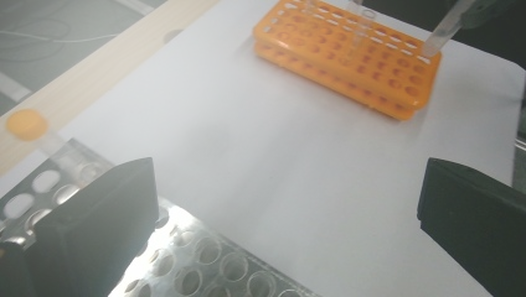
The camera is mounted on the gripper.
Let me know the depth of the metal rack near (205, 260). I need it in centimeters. 19.4
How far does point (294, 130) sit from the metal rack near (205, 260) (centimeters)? 20.1
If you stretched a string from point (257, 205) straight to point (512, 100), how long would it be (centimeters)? 41.1
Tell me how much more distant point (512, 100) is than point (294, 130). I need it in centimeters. 5.2
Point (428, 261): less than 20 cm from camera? No
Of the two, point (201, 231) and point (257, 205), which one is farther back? point (257, 205)
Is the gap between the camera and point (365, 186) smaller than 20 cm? No
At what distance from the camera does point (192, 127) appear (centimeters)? 33.5
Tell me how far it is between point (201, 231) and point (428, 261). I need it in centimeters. 23.6
